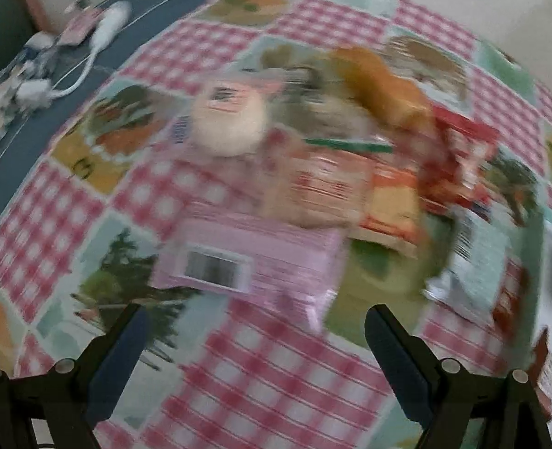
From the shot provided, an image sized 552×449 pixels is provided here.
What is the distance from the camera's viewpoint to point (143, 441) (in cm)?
12.5

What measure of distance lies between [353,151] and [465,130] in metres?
0.10

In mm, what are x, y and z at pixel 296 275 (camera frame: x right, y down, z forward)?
(10, 25, 140)

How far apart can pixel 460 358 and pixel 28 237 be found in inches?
14.33

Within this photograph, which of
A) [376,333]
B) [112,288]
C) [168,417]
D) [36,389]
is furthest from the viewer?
[112,288]

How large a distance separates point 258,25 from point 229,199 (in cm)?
23.5

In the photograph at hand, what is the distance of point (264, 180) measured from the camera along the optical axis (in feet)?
0.65

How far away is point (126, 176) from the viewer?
7.96 inches

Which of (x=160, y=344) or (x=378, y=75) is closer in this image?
(x=160, y=344)

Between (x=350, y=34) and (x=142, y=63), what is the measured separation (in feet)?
0.79

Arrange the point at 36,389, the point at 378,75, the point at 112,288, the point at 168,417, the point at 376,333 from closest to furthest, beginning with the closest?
the point at 36,389
the point at 376,333
the point at 168,417
the point at 112,288
the point at 378,75

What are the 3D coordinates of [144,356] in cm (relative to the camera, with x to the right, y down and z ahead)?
(-8.3, 8.5, 15.4)

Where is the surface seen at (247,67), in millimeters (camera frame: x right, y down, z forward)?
(-25, -153, 246)

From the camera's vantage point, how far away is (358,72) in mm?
201

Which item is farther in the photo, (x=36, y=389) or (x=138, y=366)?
(x=138, y=366)

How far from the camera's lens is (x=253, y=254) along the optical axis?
0.14 meters

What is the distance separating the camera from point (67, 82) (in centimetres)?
25.7

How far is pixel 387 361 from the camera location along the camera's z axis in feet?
0.28

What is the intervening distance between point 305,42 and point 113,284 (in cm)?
29.6

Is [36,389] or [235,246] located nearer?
[36,389]

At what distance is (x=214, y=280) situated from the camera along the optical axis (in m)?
0.14

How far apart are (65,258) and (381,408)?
0.25 meters

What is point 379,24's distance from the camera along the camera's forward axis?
0.908 feet
